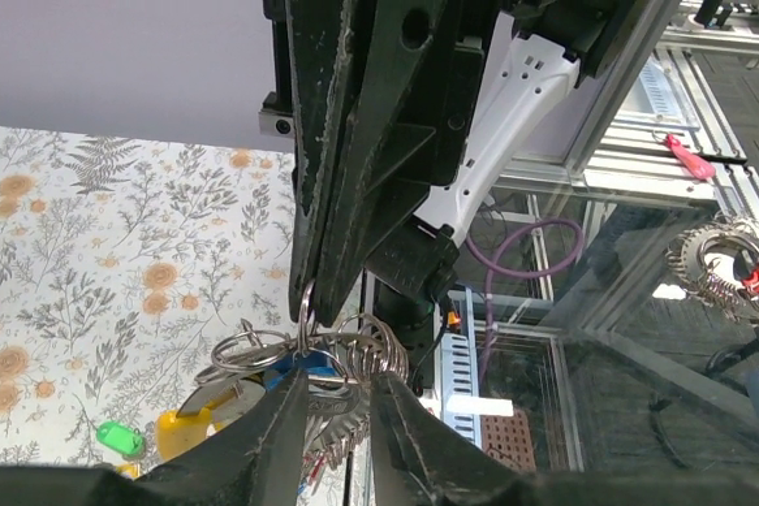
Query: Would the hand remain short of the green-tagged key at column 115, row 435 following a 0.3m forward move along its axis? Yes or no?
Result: No
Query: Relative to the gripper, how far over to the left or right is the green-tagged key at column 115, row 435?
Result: 0.223m left
